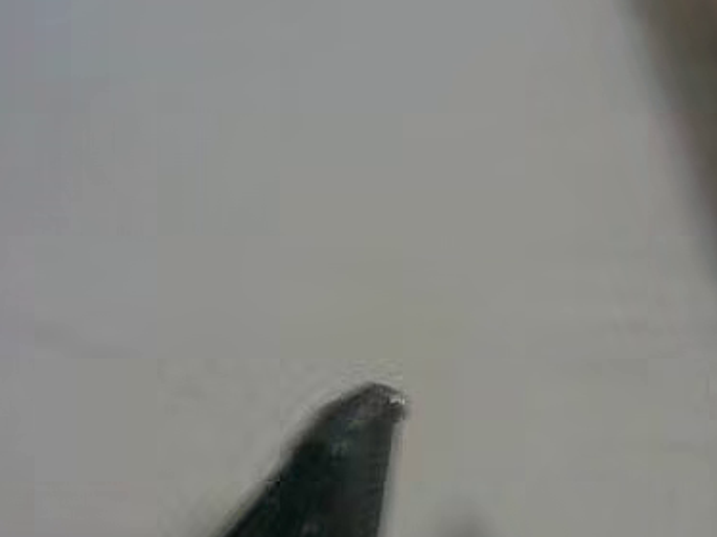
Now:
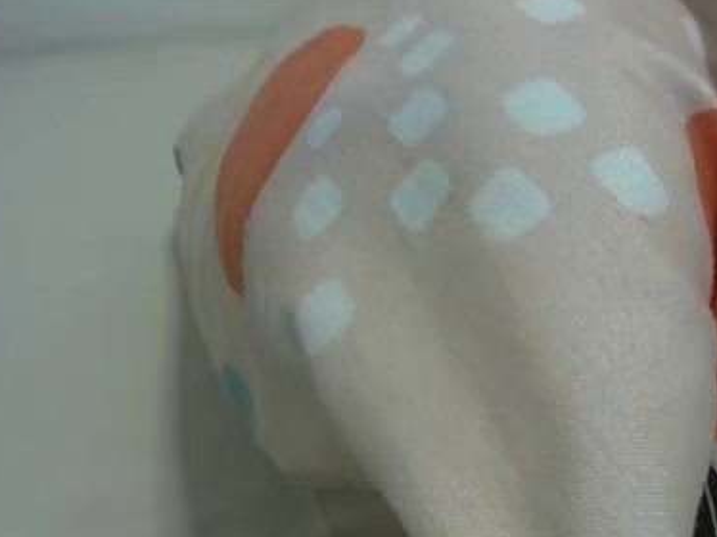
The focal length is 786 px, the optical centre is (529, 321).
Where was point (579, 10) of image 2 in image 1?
out of view
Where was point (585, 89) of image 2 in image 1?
out of view
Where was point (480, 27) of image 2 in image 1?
out of view
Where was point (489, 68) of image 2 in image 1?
out of view
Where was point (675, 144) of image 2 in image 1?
out of view
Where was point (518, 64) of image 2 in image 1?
out of view
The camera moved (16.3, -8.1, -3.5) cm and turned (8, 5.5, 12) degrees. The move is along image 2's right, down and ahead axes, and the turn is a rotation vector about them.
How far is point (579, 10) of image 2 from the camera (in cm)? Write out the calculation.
In image 1: out of view, so can't triangulate
Depth ~ 9.7 cm
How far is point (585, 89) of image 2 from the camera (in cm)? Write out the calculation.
In image 1: out of view, so can't triangulate
Depth ~ 8.4 cm
